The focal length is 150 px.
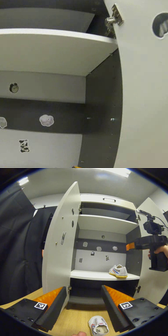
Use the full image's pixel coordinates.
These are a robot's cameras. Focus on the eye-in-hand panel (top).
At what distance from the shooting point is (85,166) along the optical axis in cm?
37.2

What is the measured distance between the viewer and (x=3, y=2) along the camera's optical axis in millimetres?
293

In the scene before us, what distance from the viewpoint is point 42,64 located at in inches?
16.29

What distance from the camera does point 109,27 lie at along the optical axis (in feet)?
0.962

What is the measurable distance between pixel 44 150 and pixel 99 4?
552 mm

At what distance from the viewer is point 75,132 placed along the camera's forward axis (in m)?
0.472

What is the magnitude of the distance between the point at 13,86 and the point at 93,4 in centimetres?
40.8

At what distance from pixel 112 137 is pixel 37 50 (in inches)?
11.02

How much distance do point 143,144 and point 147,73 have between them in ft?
0.347

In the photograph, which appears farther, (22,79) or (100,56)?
(22,79)

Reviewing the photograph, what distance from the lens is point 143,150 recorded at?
16.1 centimetres

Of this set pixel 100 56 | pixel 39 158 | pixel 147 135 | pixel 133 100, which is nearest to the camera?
pixel 147 135

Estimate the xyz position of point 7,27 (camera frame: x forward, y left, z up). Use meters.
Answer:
(0.421, 0.252, 0.248)

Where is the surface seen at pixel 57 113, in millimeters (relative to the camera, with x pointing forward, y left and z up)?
(471, 88, -114)

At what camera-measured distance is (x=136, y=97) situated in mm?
204

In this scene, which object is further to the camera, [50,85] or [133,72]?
[50,85]

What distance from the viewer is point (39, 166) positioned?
40.2 cm

